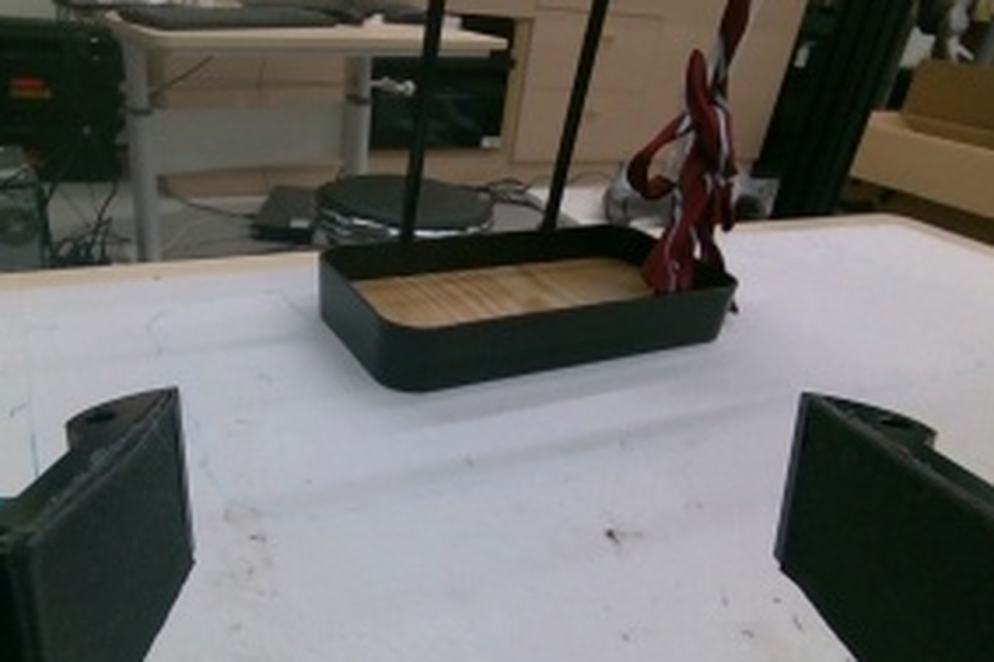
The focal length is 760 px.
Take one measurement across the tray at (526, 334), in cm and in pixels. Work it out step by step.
Actual span ≈ 20.3 cm
Opposite edges: (328, 323), (732, 288)
Span in the image = √((732 - 328)² + (323 - 288)²) = 406 px
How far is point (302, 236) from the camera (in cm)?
228.8
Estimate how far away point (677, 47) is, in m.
2.94
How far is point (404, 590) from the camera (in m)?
0.23
